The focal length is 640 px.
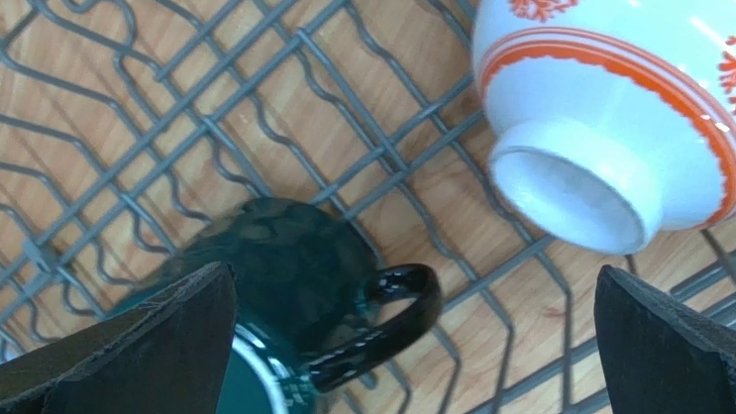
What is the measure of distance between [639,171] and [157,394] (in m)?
0.12

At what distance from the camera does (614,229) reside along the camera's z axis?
0.560ft

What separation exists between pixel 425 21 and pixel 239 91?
0.282 feet

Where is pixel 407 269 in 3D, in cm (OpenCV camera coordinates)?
(1.6, 2.5, 25.6)

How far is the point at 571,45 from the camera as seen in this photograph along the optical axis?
15.2 cm

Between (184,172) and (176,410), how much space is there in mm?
205

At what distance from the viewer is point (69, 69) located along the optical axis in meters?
0.31

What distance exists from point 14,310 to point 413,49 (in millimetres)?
259

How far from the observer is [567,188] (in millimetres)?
171

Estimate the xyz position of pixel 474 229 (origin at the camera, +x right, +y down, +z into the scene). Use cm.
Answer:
(4.6, 0.9, 27.1)

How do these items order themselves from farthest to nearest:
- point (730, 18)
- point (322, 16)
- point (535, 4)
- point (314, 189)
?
point (314, 189)
point (322, 16)
point (535, 4)
point (730, 18)

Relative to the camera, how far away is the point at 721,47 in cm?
13.8

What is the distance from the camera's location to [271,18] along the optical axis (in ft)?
0.89

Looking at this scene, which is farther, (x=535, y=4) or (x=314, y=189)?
(x=314, y=189)

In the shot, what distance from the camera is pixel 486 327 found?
281mm

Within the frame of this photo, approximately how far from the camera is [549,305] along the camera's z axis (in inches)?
10.59

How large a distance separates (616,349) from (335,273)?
13.5 centimetres

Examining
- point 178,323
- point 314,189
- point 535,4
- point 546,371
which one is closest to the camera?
point 178,323

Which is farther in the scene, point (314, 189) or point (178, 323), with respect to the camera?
point (314, 189)

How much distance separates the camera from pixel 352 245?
0.27 meters

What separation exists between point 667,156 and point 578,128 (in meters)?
0.02

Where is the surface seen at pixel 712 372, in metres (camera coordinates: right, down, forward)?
(0.049, 0.024, 0.088)

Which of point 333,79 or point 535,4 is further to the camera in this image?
point 333,79
